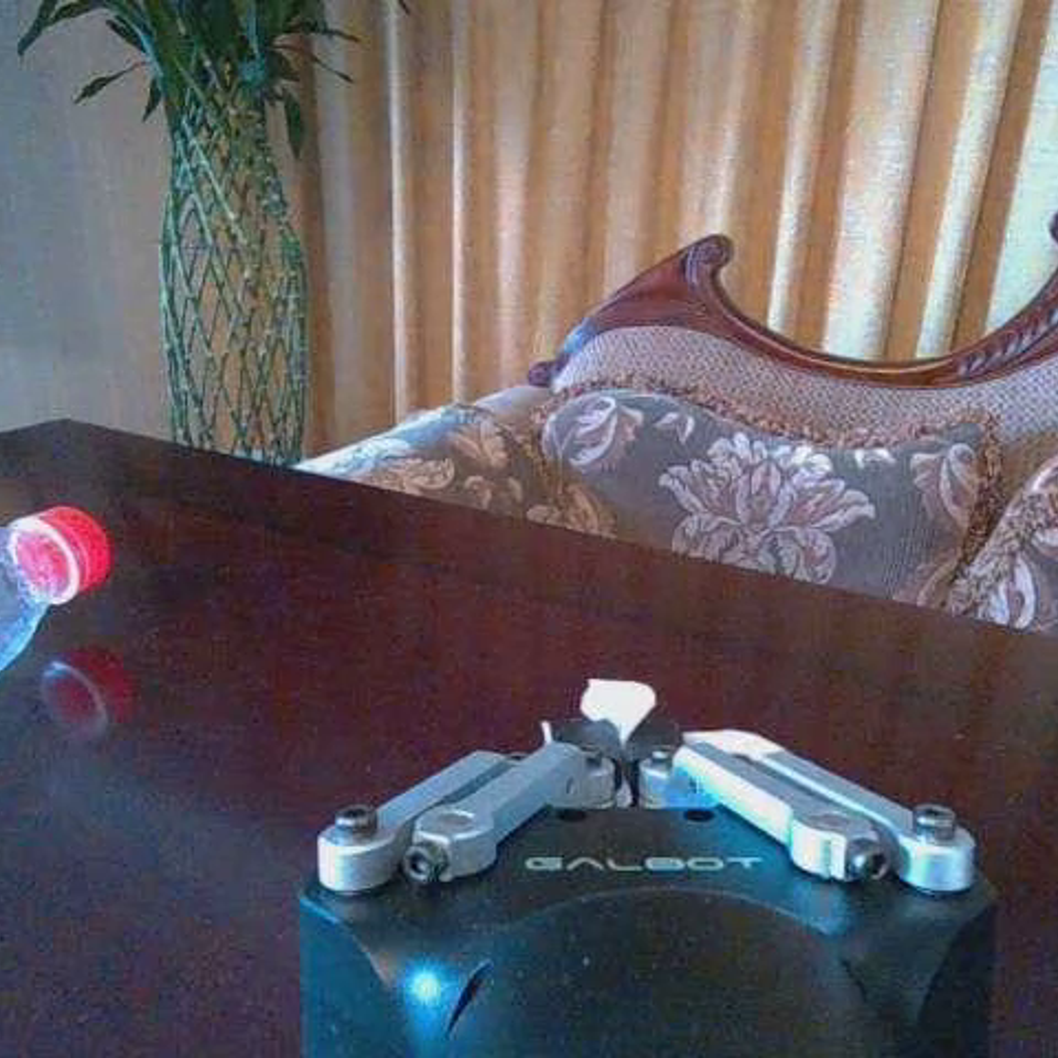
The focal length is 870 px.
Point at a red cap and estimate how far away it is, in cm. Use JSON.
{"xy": [60, 545], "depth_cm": 29.3}
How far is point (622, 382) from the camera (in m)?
1.419
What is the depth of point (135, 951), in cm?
19.3
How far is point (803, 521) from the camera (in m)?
1.278
